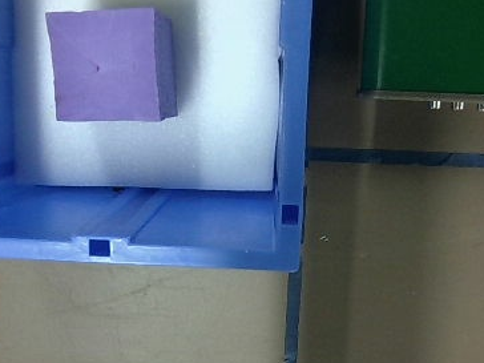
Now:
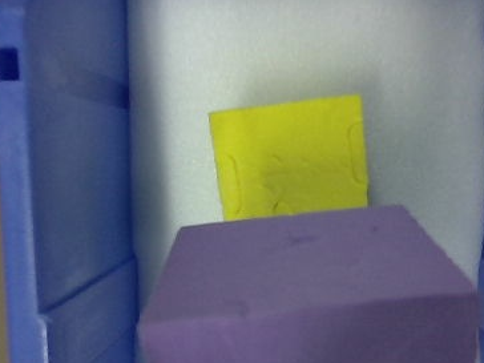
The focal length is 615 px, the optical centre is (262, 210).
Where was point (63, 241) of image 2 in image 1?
out of view
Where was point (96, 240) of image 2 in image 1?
out of view
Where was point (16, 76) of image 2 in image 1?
out of view
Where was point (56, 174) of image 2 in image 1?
out of view
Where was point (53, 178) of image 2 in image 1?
out of view
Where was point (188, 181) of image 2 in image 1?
out of view
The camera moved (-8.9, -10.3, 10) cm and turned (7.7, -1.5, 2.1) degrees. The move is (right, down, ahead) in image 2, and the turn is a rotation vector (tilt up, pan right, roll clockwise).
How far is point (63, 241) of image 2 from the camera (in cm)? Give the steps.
Match in image 1: out of view, so can't triangulate
Estimated depth ~ 22.8 cm
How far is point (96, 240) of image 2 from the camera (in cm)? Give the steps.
Match in image 1: out of view, so can't triangulate
Estimated depth ~ 26.2 cm
